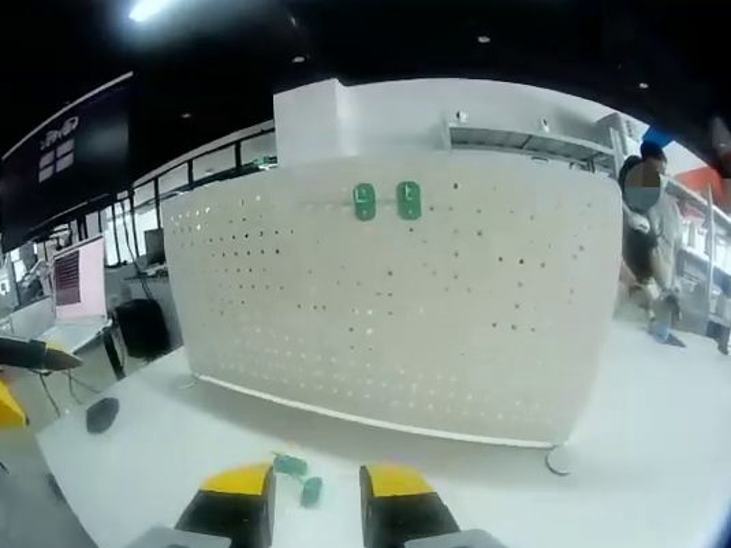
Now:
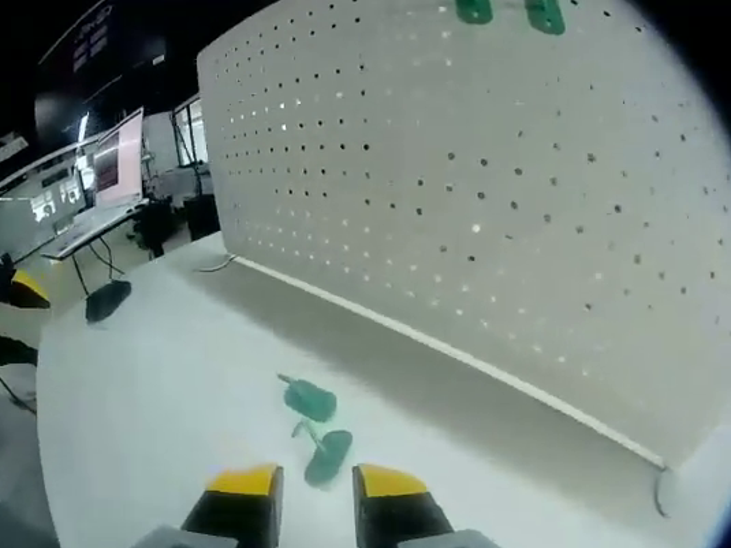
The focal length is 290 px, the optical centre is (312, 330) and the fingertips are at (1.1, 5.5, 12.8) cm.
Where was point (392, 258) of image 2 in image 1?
[332, 369]
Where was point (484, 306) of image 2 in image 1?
[402, 388]
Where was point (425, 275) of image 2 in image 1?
[356, 376]
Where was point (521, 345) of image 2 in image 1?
[438, 410]
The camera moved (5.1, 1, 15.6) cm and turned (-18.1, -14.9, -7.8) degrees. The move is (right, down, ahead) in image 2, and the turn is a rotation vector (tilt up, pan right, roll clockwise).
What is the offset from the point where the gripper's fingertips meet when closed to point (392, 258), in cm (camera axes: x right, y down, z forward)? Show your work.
In image 1: (332, 369)
Lens distortion: too large to triangulate
Depth ≈ 25.3 cm
Right of the camera ≈ 7.3 cm
Down from the camera ≈ -6.5 cm
From the fingertips = (right, down, depth) - fingertips = (7.3, -6.5, 25.3) - (1.1, 5.5, 12.8) = (6.2, -12.0, 12.5) cm
Between the fingers? no
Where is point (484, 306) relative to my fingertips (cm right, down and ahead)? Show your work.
In image 1: (402, 388)
Lens distortion: too large to triangulate
Depth ≈ 20.8 cm
Right of the camera ≈ 14.1 cm
Down from the camera ≈ -1.9 cm
From the fingertips = (right, down, depth) - fingertips = (14.1, -1.9, 20.8) - (1.1, 5.5, 12.8) = (13.0, -7.4, 8.0) cm
Between the fingers? no
